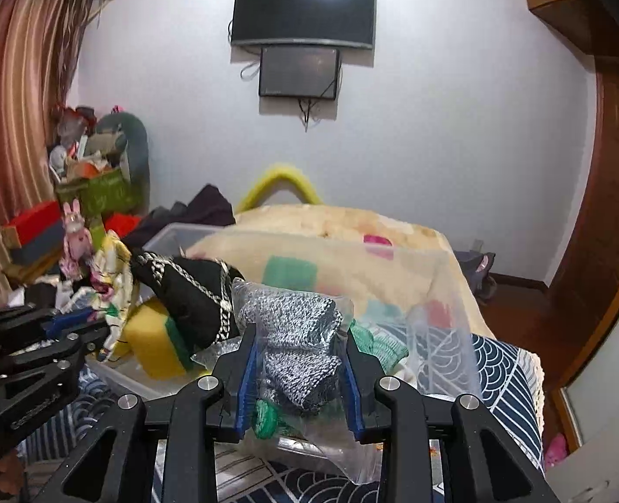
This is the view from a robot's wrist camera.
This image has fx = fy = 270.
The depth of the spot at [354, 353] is 9.3 centimeters.
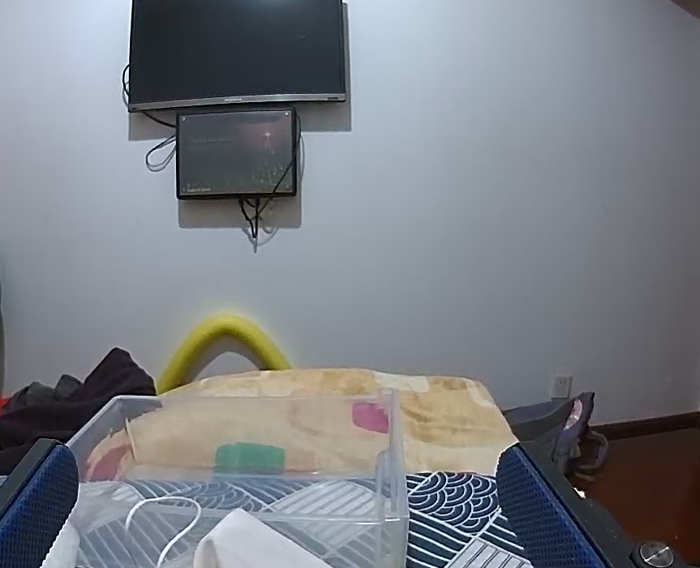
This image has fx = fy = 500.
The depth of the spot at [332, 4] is 127.9 centimeters.
